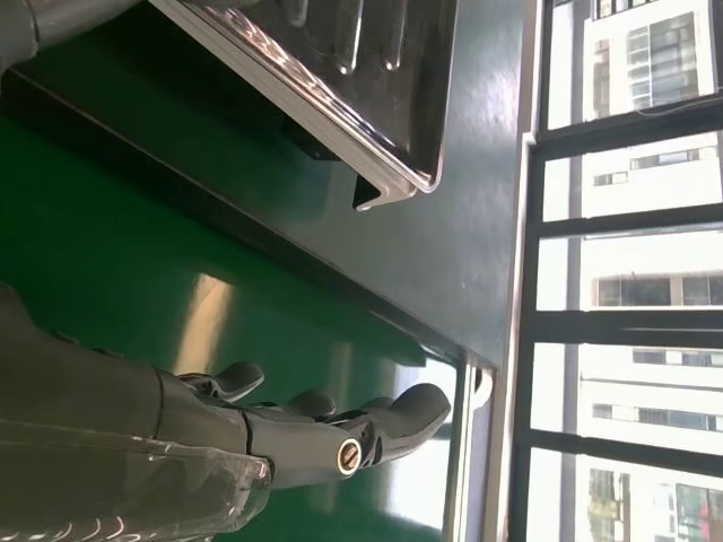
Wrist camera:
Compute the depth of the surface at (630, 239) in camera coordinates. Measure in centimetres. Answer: Approximately 249.3 centimetres
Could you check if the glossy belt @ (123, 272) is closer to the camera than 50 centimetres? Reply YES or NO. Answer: YES
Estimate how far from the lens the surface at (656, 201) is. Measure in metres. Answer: Approximately 2.487 metres
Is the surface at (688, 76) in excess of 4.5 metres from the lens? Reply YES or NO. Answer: NO
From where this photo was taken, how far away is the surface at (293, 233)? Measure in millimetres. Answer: Approximately 303 millimetres
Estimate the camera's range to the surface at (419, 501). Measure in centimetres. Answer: Approximately 51.7 centimetres
